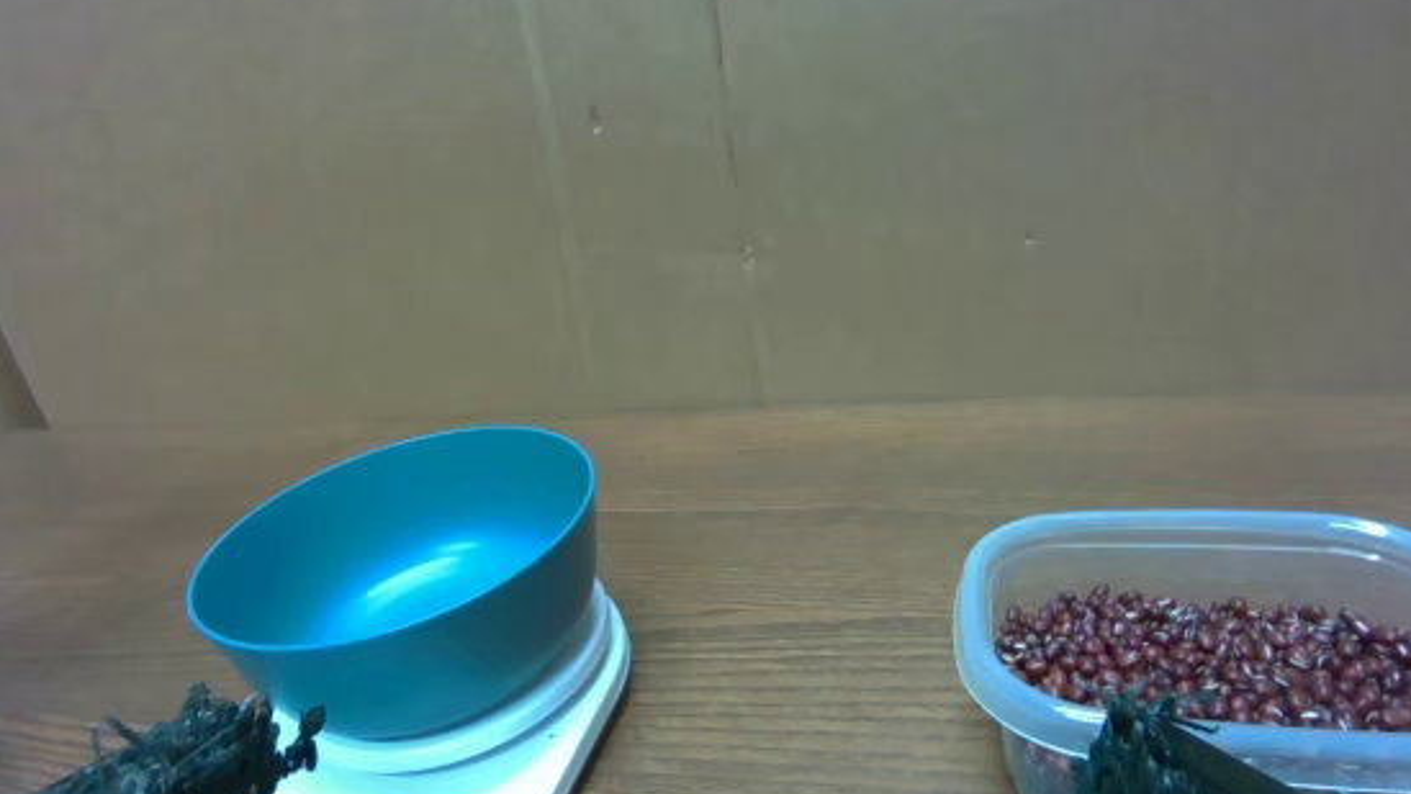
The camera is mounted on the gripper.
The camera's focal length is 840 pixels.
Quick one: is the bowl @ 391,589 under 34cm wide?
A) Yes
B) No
A
